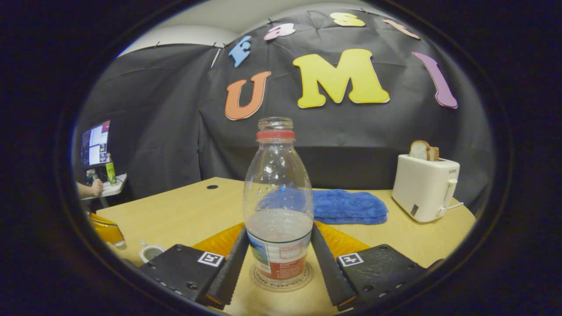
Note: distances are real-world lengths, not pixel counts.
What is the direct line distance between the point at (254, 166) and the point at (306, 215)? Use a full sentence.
The point at (254, 166) and the point at (306, 215) sit about 0.062 m from each other.
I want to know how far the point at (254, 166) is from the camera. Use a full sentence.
From the viewpoint of this photo, the point at (254, 166) is 0.116 m away.
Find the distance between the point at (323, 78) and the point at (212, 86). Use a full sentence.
The estimated distance from the point at (212, 86) to the point at (323, 78) is 0.678 m.
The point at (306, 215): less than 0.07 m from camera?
No.
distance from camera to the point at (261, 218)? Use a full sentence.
The camera is separated from the point at (261, 218) by 0.109 m.
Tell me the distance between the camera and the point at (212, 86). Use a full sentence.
The camera sees the point at (212, 86) at a depth of 0.696 m.
